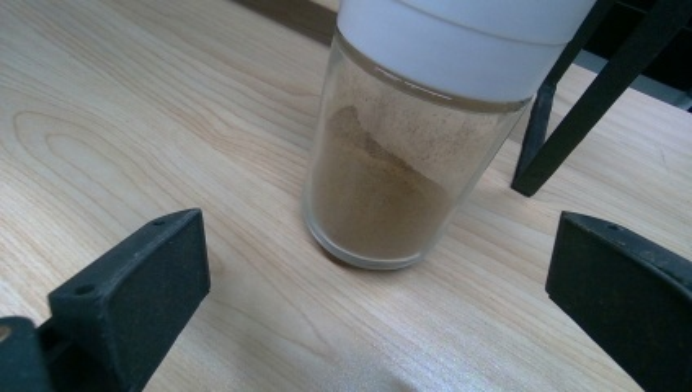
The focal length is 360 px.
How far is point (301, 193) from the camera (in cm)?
10.5
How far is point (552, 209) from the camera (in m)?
0.13
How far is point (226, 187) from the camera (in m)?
0.10
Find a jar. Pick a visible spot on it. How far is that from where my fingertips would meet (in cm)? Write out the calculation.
Where the fingertips would meet: pixel (373, 216), depth ≈ 11.2 cm
Jar: pixel (436, 72), depth ≈ 5.1 cm
Forward = object depth - fingertip depth = 5.1 - 11.2 = -6.1 cm
Right of the fingertips ≈ 0.4 cm
Down from the fingertips ≈ -2.4 cm
Total distance = √(forward² + right² + down²) = √((-6.1)² + 0.4² + (-2.4)²) = 6.6 cm
